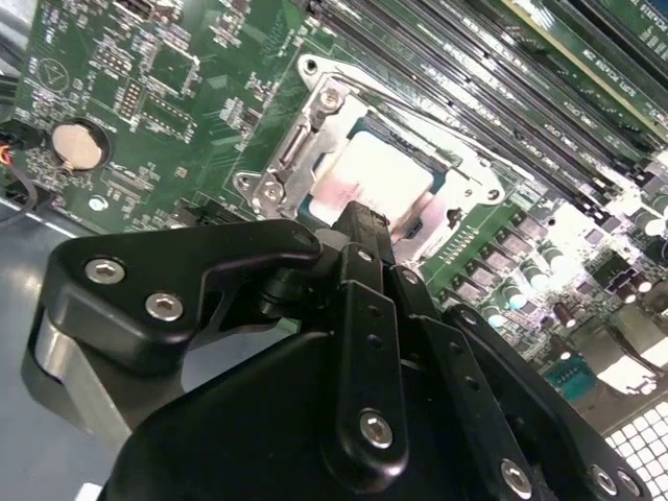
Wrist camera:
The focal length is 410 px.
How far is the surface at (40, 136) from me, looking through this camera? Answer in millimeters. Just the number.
176
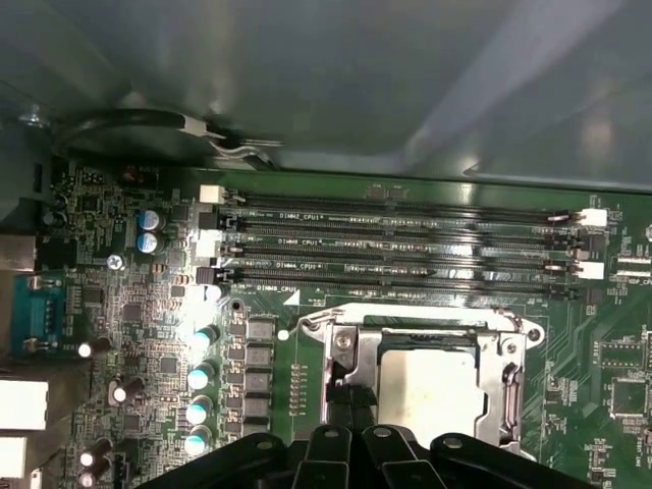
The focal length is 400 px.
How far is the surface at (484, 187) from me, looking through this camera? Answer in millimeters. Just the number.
172
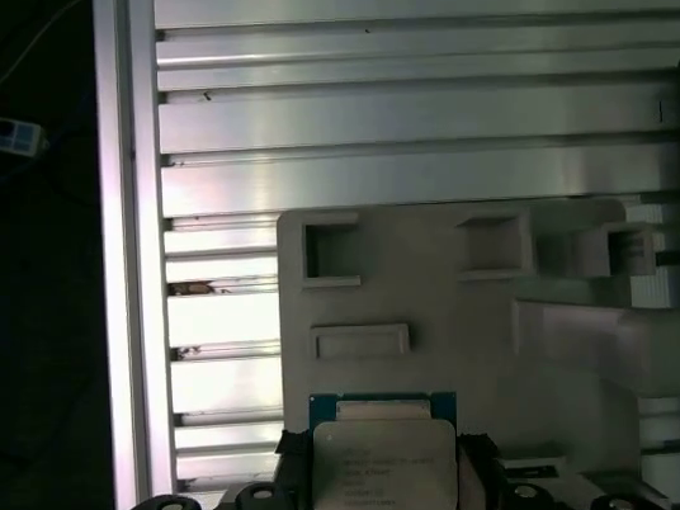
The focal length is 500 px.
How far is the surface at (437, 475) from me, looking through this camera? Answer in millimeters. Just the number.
141
